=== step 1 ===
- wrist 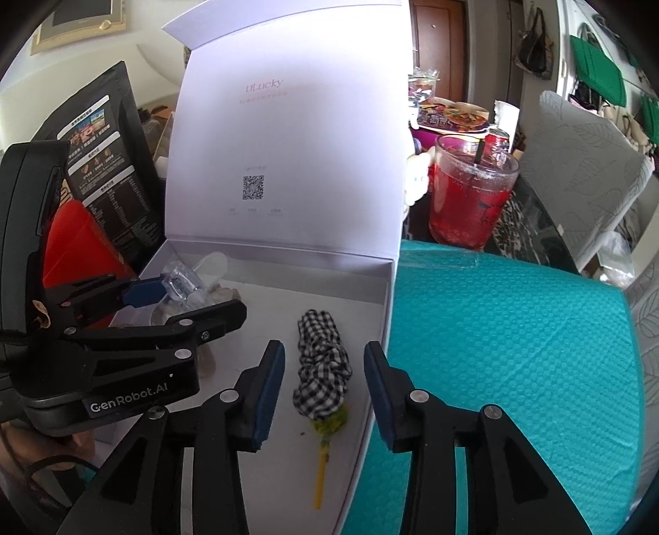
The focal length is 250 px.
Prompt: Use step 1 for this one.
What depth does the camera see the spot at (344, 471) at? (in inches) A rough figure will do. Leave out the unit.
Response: 5

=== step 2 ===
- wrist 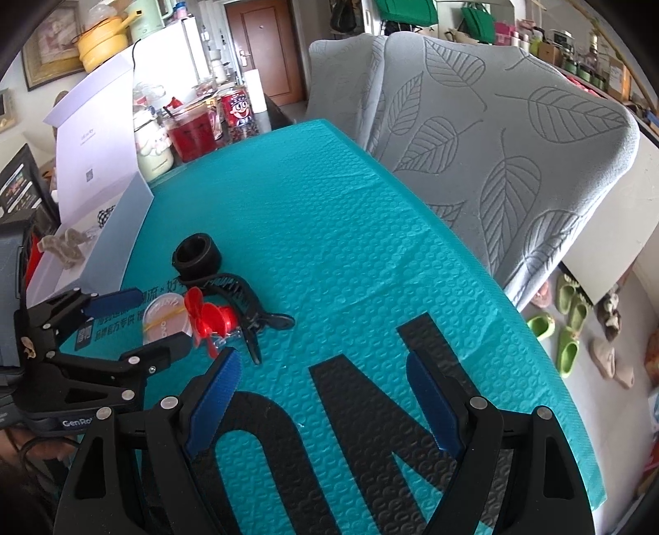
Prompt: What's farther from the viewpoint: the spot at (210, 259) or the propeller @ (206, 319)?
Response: spot at (210, 259)

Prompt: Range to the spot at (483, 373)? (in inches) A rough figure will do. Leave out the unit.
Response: 5

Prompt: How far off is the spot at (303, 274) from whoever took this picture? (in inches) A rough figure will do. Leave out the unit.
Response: 8

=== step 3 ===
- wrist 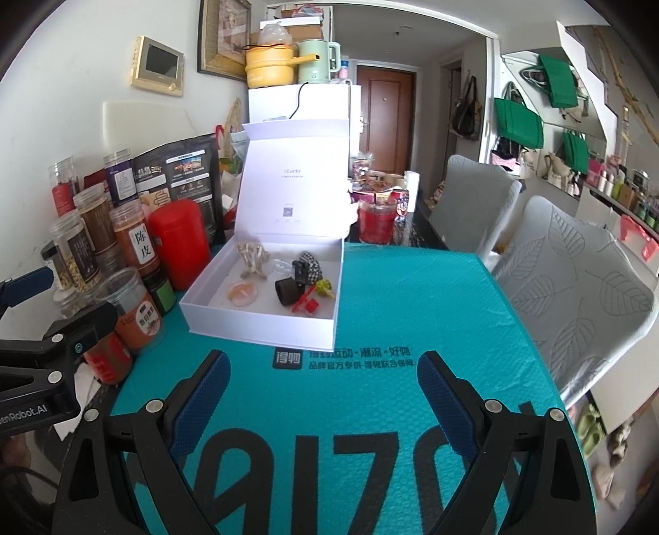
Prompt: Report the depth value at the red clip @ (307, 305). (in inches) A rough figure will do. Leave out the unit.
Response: 15

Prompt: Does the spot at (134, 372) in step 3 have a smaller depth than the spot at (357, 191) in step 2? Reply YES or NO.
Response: NO.

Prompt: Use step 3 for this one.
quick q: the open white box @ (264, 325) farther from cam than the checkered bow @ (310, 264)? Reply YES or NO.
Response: NO.

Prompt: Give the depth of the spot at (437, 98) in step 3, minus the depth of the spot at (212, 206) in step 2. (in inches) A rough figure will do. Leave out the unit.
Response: 80

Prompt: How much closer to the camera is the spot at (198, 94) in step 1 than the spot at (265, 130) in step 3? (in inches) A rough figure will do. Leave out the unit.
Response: 11

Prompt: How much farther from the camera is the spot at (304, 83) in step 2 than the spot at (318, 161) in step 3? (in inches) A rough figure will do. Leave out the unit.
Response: 96

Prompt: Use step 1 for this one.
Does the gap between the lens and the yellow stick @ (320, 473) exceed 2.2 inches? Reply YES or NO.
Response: YES.

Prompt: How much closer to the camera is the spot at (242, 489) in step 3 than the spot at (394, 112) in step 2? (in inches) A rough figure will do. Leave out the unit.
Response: 7

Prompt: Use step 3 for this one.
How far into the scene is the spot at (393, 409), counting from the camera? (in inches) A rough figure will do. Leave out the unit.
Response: 10

